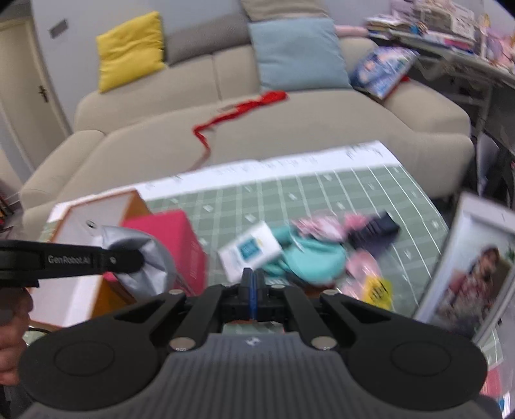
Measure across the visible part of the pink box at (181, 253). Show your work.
Real size ≈ 14.5 cm
Endpoints: (149, 214), (206, 282)
Apparent size = √((206 − 149)² + (282 − 214)²) = 89 px
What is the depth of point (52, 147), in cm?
203.6
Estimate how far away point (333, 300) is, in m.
0.088
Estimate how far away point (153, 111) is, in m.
1.138
